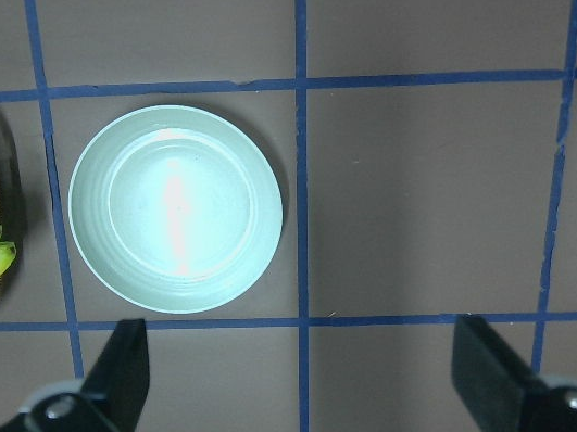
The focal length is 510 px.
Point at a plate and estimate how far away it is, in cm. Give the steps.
Pixel: (175, 211)
Edge pixels: (69, 209), (281, 209)
Span in the image = 281 - 69 = 212 px
Physical span ≈ 19.6 cm
Distance from the camera = focal length * physical span / span in the image = 510 * 19.6 / 212 = 47.2 cm
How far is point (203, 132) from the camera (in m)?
0.460
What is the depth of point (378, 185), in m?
0.481
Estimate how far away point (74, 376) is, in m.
0.541
